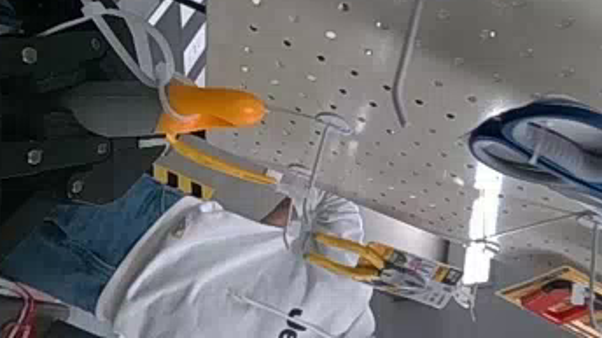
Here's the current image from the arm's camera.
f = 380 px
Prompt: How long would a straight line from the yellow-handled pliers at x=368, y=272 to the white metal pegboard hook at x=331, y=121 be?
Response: 22.3 centimeters

